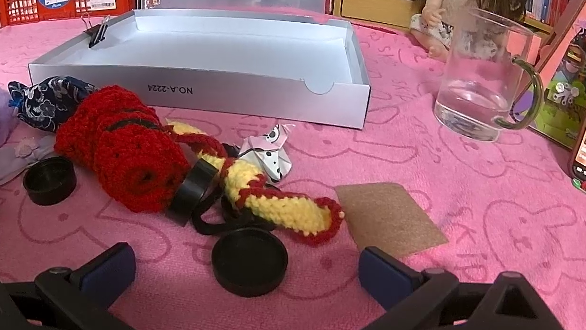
The black round cap at [50, 181] is at a depth of 19.0 centimeters.
Measured from the camera, the black lid at [250, 260] is 15.3 centimeters away.
From the grey box at [287, 67] to the black round cap at [50, 181] it is 24.9 centimeters.
The black lid at [250, 260] is approximately 3.3 centimeters in width.
